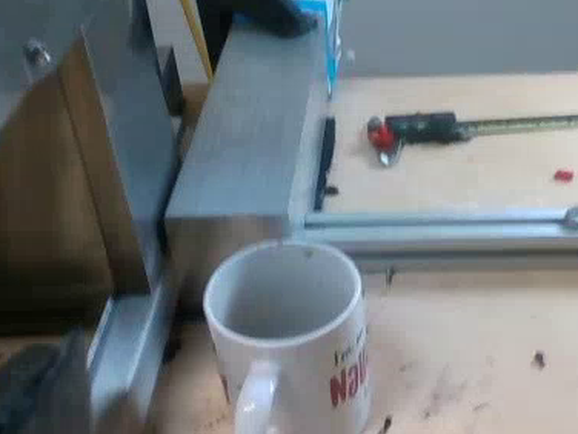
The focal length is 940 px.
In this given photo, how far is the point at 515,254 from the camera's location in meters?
0.62

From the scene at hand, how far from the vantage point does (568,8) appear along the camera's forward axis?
1342mm

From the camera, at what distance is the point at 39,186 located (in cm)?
53.6

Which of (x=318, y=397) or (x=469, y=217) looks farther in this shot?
(x=469, y=217)

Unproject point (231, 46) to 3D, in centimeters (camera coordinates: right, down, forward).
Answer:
(-4.7, -14.0, 77.5)

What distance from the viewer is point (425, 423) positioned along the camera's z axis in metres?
0.53

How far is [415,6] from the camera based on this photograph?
137.9 cm

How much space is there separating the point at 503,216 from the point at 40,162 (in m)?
0.30

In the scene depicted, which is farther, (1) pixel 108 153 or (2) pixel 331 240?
(2) pixel 331 240

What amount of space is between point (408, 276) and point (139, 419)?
20.6cm

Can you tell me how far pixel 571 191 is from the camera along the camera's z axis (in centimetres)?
68.5

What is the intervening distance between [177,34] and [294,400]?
102.1cm

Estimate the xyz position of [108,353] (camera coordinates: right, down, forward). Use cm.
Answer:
(-9.8, 7.4, 52.8)

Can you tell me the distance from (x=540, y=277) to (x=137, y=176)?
0.27 m

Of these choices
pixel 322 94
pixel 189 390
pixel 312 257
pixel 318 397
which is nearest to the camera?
pixel 318 397

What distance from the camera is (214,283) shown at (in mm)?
504

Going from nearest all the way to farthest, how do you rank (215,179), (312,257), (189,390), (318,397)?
(318,397) < (312,257) < (189,390) < (215,179)

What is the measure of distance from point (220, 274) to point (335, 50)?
41.8 centimetres

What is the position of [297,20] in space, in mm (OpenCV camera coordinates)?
(7, -167, 796)

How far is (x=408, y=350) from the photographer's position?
576mm

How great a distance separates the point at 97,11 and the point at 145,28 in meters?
0.09

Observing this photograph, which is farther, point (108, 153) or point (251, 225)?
point (251, 225)

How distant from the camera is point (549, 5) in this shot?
134.4cm
